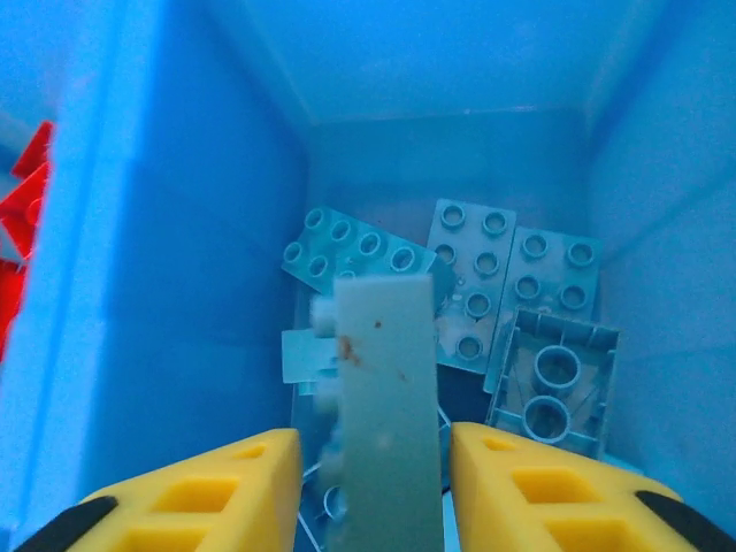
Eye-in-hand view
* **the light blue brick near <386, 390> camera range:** 8.0 centimeters
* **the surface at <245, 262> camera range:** 15.1 centimeters
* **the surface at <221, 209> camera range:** 13.7 centimeters
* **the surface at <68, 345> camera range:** 9.3 centimeters
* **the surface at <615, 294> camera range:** 16.0 centimeters
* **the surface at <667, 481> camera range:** 12.2 centimeters
